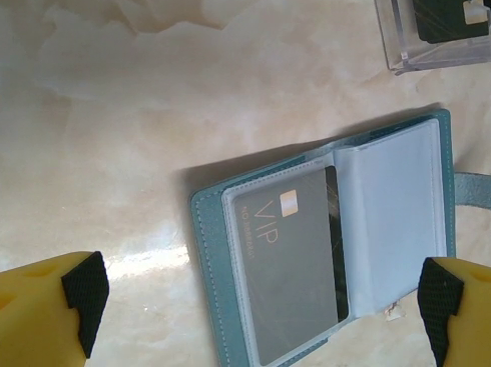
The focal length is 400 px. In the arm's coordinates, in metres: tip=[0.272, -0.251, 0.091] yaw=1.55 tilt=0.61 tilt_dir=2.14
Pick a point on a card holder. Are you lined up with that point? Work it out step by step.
Card holder: pixel (397, 207)
Going straight down, the gripper lands at: (167, 193)
Error right in the picture ≈ 0.117 m
Error up in the picture ≈ -0.021 m
Picture right, in the arm's axes = (cos(yaw), sin(yaw)) = (cos(1.55), sin(1.55)) = (0.021, 1.000)
Picture up, in the arm's axes = (-sin(yaw), cos(yaw)) = (-1.000, 0.021)
Move = error right × picture right + error up × picture up = 0.117 × (0.021, 1.000) + (-0.021) × (-1.000, 0.021) = (0.023, 0.117) m
Goal = tip + move = (0.272, -0.251) + (0.023, 0.117) = (0.295, -0.134) m
Distance to move = √(0.023² + 0.117²) = 0.119 m
Lined up (within 0.02 m)? 0.119 ≥ 0.02, so no
